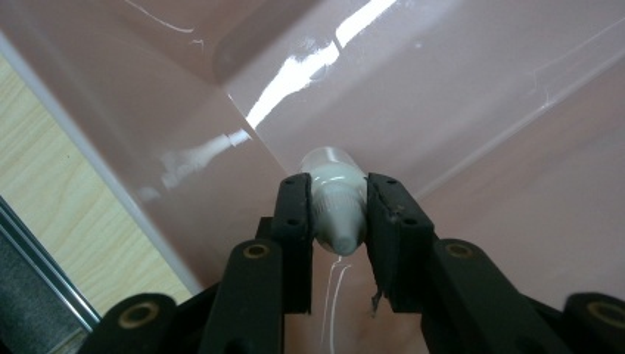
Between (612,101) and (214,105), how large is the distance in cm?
21.5

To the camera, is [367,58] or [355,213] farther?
[367,58]

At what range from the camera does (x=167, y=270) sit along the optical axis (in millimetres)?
210

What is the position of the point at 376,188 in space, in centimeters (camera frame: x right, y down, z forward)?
(1.9, 0.3, 9.3)

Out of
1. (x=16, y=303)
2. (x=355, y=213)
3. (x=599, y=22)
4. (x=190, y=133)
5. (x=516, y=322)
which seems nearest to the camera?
(x=516, y=322)

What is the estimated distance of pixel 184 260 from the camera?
7.0 centimetres

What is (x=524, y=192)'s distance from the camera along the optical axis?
0.183m

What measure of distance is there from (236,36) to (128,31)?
0.072 metres

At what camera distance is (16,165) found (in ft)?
0.693

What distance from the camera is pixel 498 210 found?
0.610ft

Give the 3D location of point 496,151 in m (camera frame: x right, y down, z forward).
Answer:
(0.105, -0.015, 0.182)

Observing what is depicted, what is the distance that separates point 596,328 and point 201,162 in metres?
0.106

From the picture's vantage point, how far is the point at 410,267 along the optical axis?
7.4 centimetres

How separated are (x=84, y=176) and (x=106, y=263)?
0.060 metres

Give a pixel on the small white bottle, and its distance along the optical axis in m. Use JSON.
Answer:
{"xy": [336, 199], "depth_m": 0.094}

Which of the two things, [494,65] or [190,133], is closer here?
[190,133]

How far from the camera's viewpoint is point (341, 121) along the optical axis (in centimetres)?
18.8

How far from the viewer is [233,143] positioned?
5.95 inches
